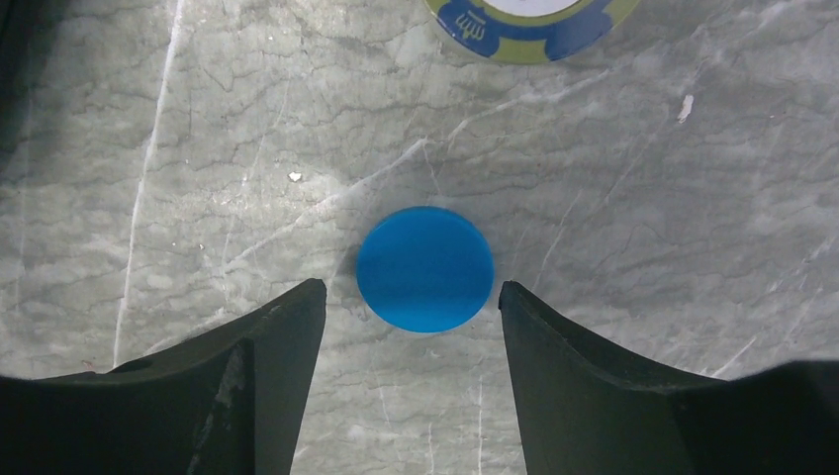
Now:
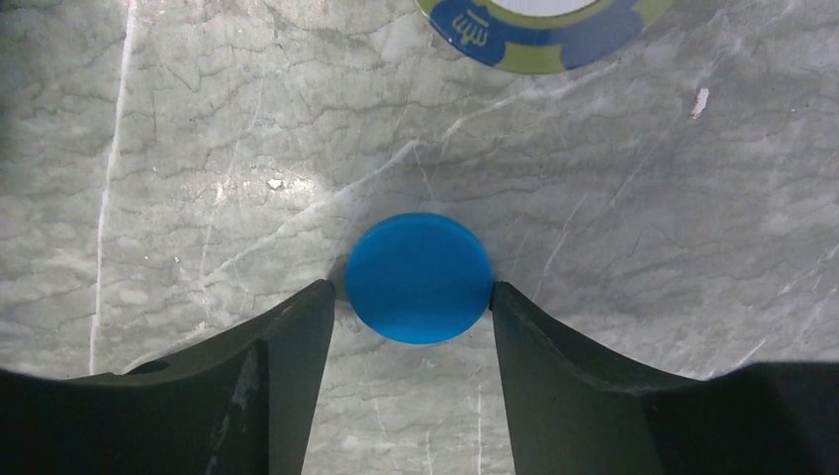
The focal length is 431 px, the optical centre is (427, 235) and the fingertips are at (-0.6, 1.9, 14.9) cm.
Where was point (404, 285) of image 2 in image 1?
[411, 274]
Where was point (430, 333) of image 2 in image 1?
[434, 323]
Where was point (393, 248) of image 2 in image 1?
[401, 239]
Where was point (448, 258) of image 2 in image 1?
[452, 249]
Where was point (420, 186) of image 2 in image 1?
[428, 182]
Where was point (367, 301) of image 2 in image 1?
[376, 290]
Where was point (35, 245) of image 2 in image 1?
[74, 231]
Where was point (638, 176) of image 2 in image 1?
[630, 176]
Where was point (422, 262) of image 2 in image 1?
[428, 252]
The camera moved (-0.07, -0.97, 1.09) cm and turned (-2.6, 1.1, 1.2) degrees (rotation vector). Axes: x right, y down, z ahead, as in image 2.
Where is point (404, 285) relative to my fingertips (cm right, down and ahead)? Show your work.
Match in image 1: (411, 274)
Lens distortion: small
Corrected for the turn = (411, 274) rotated by (2.6, -1.1, -1.2) degrees = (403, 255)
Disparity in y = 255 - 285 = -30 px
Pixels from centre = 255 - 235 = 20 px
Depth = (focal length * move down - pixels from centre * move ahead) / disparity = (431 * (-0.97) - 20 * 1.09) / (-30) = (-418.07 - 21.8) / (-30) = -439.87 / (-30) = 14.7 cm
Right of the camera = (x - centre x) * depth / focal length = (404 - 427) * 14.7 / 431 = -0.8 cm
Down from the camera = (y - centre y) * depth / focal length = (285 - 235) * 14.7 / 431 = 1.7 cm
From the fingertips = (right, down, depth) - fingertips = (-0.8, 1.7, 14.7) - (-0.6, 1.9, 14.9) = (-0.2, -0.2, -0.2) cm
Would the fingertips close on that exact spot? yes
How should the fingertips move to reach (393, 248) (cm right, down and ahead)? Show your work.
Match in image 1: (401, 239)
Lens distortion: small
Corrected for the turn = (401, 239) rotated by (2.6, -1.1, -1.2) degrees = (393, 220)
Disparity in y = 220 - 248 = -28 px
Pixels from centre = 220 - 235 = -15 px
Depth = (focal length * move down - pixels from centre * move ahead) / disparity = (431 * (-0.97) - (-15) * 1.09) / (-28) = (-418.07 - (-16.35)) / (-28) = -401.72 / (-28) = 14.3 cm
Right of the camera = (x - centre x) * depth / focal length = (393 - 427) * 14.3 / 431 = -1.1 cm
Down from the camera = (y - centre y) * depth / focal length = (248 - 235) * 14.3 / 431 = 0.4 cm
From the fingertips = (right, down, depth) - fingertips = (-1.1, 0.4, 14.3) - (-0.6, 1.9, 14.9) = (-0.5, -1.5, -0.6) cm
Would the fingertips close on that exact spot? maybe
